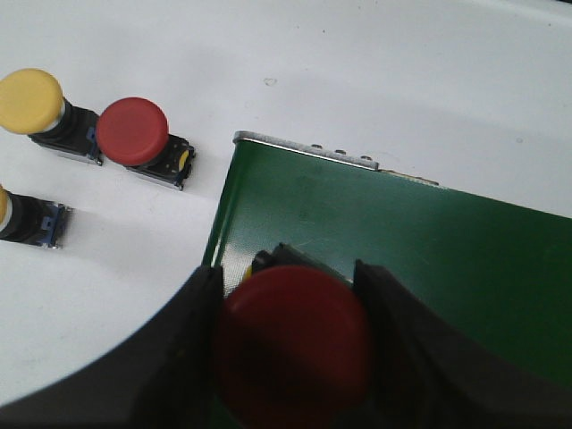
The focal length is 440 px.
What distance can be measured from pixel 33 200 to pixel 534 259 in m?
0.29

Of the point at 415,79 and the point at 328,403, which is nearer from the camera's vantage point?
the point at 328,403

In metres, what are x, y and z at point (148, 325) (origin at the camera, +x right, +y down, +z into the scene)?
(-0.028, 0.026, 0.088)

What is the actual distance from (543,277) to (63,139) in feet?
0.93

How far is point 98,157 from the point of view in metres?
0.30

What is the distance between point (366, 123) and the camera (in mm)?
314

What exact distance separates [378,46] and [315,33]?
4.8 centimetres

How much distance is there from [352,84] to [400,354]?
260 millimetres

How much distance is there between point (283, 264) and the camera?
14.3 cm

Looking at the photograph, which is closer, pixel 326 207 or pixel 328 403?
pixel 328 403

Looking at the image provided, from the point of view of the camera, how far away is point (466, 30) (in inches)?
13.00

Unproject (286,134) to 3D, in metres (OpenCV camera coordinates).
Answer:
(0.000, -0.043, 0.313)

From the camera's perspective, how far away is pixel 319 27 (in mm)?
331

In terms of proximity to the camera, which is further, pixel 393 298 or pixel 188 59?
pixel 188 59

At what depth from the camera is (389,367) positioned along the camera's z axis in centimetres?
9.5

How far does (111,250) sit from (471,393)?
0.28m

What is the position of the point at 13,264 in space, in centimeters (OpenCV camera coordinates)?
(-18.3, 4.7, 29.7)

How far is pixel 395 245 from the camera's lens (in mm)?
229

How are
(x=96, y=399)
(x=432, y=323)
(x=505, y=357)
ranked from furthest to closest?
(x=505, y=357) > (x=432, y=323) > (x=96, y=399)

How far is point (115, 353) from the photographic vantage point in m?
0.08

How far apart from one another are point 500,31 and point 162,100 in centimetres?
25.5

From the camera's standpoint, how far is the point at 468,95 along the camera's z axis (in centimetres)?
31.9

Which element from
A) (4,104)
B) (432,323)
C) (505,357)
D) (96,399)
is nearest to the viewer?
(96,399)
